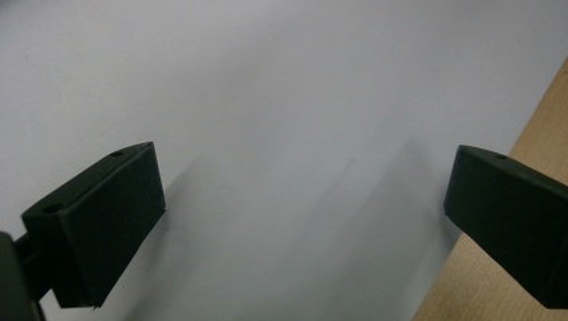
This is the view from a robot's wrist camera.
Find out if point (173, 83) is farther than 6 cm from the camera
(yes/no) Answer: Yes
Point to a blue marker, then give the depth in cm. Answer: Not visible
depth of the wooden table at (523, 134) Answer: 11.7 cm
